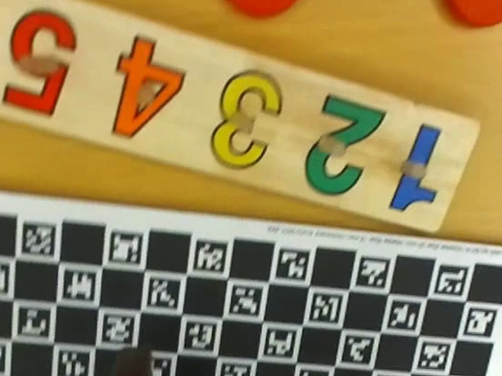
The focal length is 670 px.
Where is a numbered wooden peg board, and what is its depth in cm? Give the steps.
Position in the image: (133, 86)
Endpoints: (204, 172), (242, 50)
Span in the image = √((242 - 204)² + (172 - 50)²) = 128 px
Physical span ≈ 5.5 cm
Distance from the camera = focal length · physical span / span in the image = 670 · 5.5 / 128 = 28.8 cm
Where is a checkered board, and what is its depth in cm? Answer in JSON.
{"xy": [326, 324], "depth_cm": 33.0}
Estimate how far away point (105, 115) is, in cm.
29.1
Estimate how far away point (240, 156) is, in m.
0.299
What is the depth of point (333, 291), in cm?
32.5
